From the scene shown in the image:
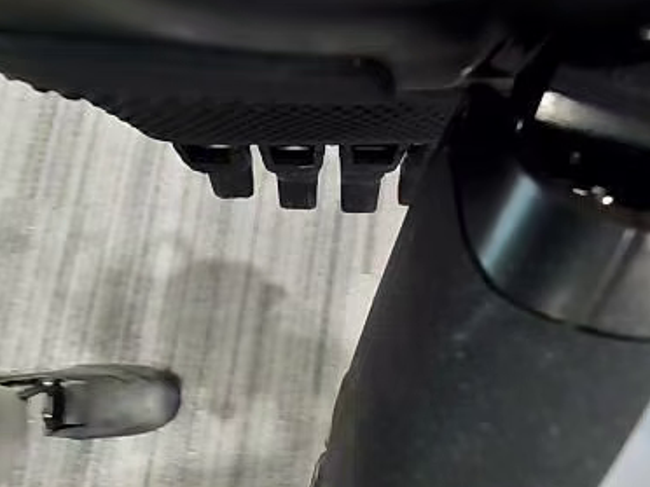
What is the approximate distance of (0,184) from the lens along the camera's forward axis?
0.563 metres

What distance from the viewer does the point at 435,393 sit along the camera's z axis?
6.5 centimetres

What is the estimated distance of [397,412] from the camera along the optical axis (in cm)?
6.8

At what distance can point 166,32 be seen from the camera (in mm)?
57

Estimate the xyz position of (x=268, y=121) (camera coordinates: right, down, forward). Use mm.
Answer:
(-9, -19, 82)

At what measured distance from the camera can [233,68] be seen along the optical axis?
6.2 centimetres

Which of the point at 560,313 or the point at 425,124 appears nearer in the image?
the point at 560,313

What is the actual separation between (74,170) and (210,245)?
0.163m

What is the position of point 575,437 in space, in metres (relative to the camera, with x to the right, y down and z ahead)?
(0.031, 0.024, 0.065)

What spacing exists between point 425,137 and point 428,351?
3.8 centimetres

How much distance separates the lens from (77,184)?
0.577m

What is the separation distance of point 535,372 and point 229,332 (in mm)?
549

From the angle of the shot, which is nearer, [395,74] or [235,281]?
[395,74]

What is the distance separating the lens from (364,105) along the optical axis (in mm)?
74

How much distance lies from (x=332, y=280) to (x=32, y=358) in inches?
12.72

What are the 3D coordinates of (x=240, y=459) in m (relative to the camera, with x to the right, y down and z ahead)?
(-0.091, 0.234, 0.570)

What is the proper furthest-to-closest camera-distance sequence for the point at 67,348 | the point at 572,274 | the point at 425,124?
the point at 67,348 > the point at 425,124 > the point at 572,274

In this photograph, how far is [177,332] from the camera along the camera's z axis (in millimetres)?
575

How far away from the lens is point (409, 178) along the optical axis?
14.8 centimetres

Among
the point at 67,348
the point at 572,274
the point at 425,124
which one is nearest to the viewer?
the point at 572,274

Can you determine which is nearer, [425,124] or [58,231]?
[425,124]

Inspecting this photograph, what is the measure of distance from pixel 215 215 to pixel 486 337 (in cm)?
56.4
